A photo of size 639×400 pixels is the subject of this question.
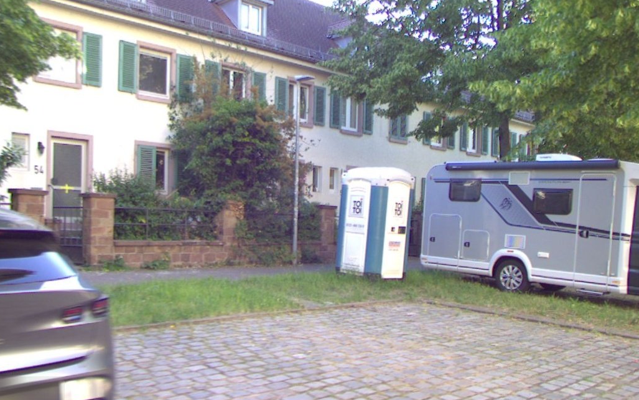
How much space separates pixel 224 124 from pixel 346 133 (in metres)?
9.57

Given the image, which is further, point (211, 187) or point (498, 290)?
point (211, 187)

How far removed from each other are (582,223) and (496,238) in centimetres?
173

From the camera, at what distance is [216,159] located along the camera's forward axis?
14.9m

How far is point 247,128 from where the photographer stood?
14.8 m

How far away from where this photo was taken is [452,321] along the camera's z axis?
344 inches

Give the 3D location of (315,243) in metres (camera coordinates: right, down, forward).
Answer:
(-0.13, 1.14, 16.75)

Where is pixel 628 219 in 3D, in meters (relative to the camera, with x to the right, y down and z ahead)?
(5.39, 0.34, 11.50)

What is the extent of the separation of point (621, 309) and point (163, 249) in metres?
8.76

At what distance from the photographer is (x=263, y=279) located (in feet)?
36.9

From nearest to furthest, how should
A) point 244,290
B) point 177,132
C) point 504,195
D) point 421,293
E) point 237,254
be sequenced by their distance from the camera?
point 244,290
point 421,293
point 504,195
point 237,254
point 177,132

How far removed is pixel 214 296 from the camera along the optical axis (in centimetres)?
873

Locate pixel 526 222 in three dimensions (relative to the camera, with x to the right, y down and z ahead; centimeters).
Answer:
(407, 43, 1277)

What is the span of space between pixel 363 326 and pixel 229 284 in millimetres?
2765

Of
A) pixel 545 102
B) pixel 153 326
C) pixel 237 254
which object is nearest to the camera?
pixel 153 326

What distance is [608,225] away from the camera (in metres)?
11.7

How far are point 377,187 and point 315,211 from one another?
4851 mm

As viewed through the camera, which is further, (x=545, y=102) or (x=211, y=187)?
(x=211, y=187)

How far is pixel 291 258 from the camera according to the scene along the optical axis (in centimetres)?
1573

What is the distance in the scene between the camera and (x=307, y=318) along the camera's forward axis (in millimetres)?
8424

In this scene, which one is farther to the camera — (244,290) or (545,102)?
(244,290)

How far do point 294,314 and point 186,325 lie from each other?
175cm

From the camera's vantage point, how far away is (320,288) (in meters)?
10.7
